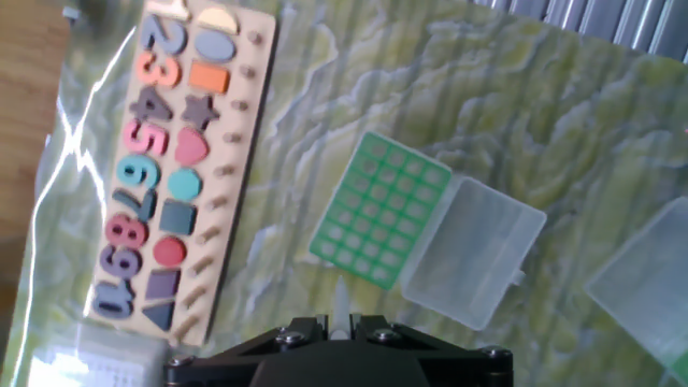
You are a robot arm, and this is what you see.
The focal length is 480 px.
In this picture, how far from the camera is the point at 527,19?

Around 52.7 centimeters.

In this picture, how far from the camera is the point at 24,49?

Around 146.6 centimeters.

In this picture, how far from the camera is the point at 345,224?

Around 43.2 centimeters.

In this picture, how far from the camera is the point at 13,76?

Around 148.1 centimeters.

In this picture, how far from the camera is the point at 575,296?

Around 57.0 centimeters.

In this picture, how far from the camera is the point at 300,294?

Around 58.5 centimeters.

